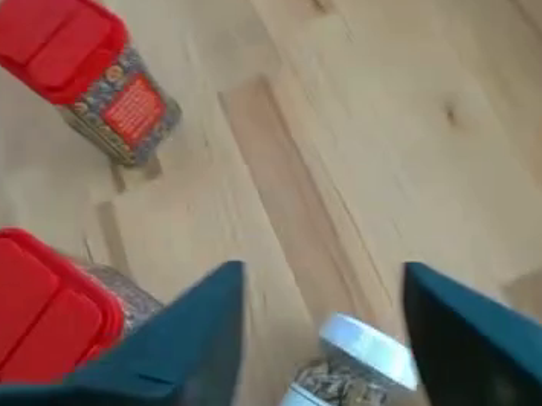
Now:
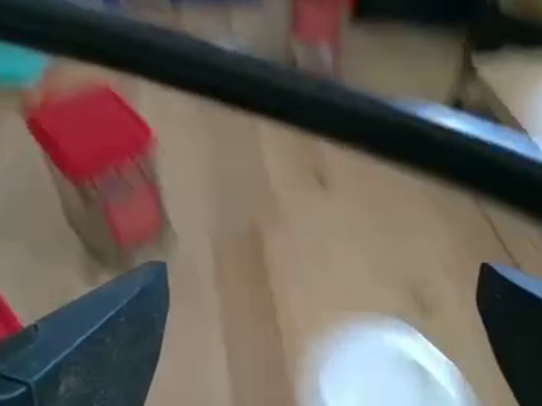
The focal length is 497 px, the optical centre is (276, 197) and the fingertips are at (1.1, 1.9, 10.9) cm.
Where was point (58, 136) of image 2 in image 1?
[18, 57]
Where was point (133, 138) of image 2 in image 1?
[101, 35]
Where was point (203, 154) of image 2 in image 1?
[180, 6]
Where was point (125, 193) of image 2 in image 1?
[114, 92]
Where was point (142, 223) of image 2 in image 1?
[144, 113]
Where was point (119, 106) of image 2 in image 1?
out of view
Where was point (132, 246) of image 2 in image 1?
[144, 139]
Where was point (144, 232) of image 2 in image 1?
[149, 121]
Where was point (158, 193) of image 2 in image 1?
[146, 76]
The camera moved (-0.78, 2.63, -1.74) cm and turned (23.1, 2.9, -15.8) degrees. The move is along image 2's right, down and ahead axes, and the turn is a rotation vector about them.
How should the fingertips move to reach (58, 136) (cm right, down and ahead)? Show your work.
In image 1: (18, 57)
Lens distortion: small
Without the rotation = (18, 57) rotated by (-23.1, -2.9, 15.8) degrees = (21, 192)
Parallax in y = 192 - 136 = 56 px
Pixels from centre = 192 - 197 = -5 px
Depth = (focal length × move down - pixels from centre × move ahead) / parallax = (497 × 2.63 - (-5) × (-1.74)) / 56 = (1307.11 - 8.7) / 56 = 1298.41 / 56 = 23.2 cm
Right of the camera = (x - centre x) × depth / focal length = (58 - 276) × 23.2 / 497 = -10.2 cm
Down from the camera = (y - centre y) × depth / focal length = (136 - 197) × 23.2 / 497 = -2.8 cm
From the fingertips = (right, down, depth) - fingertips = (-10.2, -2.8, 23.2) - (1.1, 1.9, 10.9) = (-11.3, -4.7, 12.3) cm
Would closing now pinch that exact spot? no
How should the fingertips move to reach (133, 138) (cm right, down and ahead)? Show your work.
In image 1: (101, 35)
Lens distortion: small
Without the rotation = (101, 35) rotated by (-23.1, -2.9, 15.8) degrees = (106, 195)
Parallax in y = 195 - 138 = 57 px
Pixels from centre = 195 - 197 = -2 px
Depth = (focal length × move down - pixels from centre × move ahead) / parallax = (497 × 2.63 - (-2) × (-1.74)) / 57 = (1307.11 - 3.48) / 57 = 1303.63 / 57 = 22.9 cm
Right of the camera = (x - centre x) × depth / focal length = (133 - 276) × 22.9 / 497 = -6.6 cm
Down from the camera = (y - centre y) × depth / focal length = (138 - 197) × 22.9 / 497 = -2.7 cm
From the fingertips = (right, down, depth) - fingertips = (-6.6, -2.7, 22.9) - (1.1, 1.9, 10.9) = (-7.7, -4.6, 12.0) cm
Would closing now pinch that exact spot? no
